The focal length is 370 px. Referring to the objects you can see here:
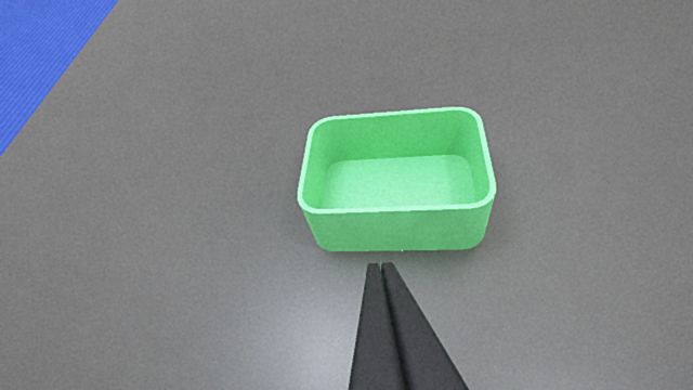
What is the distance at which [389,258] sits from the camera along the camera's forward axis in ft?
0.927

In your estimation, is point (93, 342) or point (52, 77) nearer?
point (93, 342)

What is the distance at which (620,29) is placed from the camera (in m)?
0.401

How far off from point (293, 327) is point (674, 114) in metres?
0.368

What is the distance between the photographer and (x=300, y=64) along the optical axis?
1.517 feet

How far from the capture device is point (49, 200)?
1.265 ft

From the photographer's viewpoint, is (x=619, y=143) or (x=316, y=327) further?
(x=619, y=143)

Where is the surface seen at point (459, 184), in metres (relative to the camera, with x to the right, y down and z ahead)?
(0.095, -0.009, 0.309)

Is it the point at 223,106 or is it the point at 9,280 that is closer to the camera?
the point at 9,280

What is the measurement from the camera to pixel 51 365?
10.83 inches

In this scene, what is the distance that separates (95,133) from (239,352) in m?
0.348

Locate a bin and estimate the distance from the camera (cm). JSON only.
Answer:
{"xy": [397, 177], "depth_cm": 32.5}

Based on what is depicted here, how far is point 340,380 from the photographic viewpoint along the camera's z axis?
9.31 inches

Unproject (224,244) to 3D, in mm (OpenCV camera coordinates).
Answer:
(-105, 42, 316)

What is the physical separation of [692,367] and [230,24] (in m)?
0.625

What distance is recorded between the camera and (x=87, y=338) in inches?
11.16

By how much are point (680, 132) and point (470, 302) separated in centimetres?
23.9

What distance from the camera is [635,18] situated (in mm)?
408
